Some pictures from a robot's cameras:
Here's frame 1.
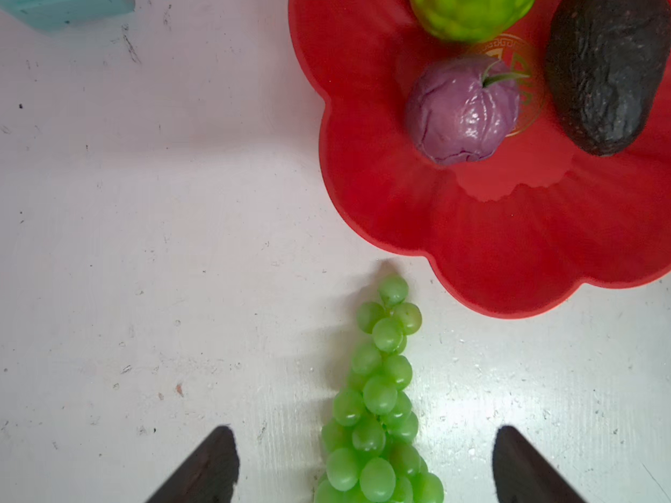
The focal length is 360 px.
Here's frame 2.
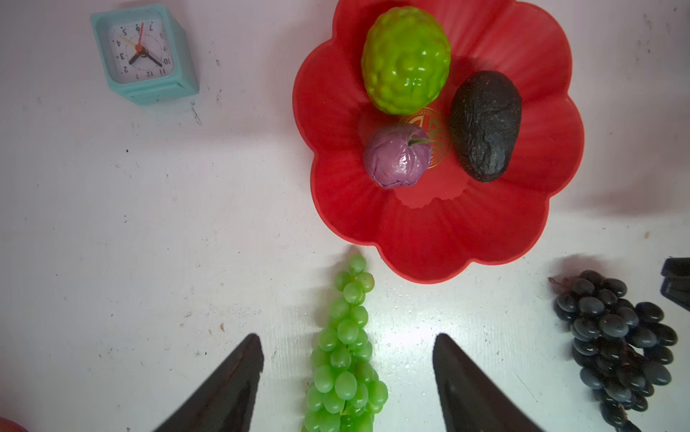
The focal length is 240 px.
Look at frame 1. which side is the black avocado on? right
